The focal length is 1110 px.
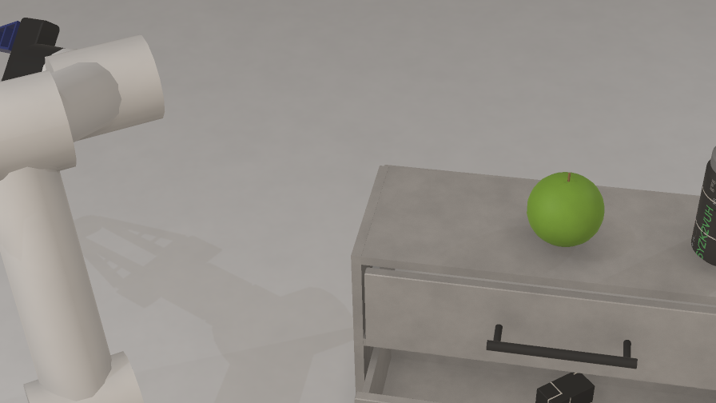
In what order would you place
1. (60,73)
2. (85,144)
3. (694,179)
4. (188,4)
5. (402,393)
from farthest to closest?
(188,4), (85,144), (694,179), (402,393), (60,73)

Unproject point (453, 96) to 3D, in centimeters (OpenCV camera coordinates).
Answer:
(16.6, -18.2, 193.0)

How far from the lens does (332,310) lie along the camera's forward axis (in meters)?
1.506

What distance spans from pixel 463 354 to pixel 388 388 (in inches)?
6.51

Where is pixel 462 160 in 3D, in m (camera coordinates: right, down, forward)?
(0.167, -0.066, 1.778)

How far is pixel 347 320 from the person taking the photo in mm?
1490

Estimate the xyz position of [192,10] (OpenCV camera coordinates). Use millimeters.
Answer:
(-327, -378, 2204)

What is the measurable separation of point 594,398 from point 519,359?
17.7 centimetres

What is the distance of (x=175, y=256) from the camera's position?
1.604 meters

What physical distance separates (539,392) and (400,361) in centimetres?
18.9

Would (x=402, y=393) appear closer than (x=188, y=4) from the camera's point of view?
Yes

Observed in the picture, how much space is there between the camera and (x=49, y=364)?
108.2 centimetres

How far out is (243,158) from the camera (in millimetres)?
1795

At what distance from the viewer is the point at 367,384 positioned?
126.1 centimetres

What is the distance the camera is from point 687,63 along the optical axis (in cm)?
200.0

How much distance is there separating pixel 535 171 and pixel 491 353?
22.74 inches

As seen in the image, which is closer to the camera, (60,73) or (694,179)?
(60,73)

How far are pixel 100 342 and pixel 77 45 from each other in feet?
3.682

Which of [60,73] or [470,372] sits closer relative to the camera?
[60,73]

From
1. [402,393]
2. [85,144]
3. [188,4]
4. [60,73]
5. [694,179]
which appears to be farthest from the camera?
[188,4]

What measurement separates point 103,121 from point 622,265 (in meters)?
0.566

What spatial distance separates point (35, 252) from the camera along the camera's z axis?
104.8 cm

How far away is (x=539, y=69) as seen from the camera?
199.6 centimetres
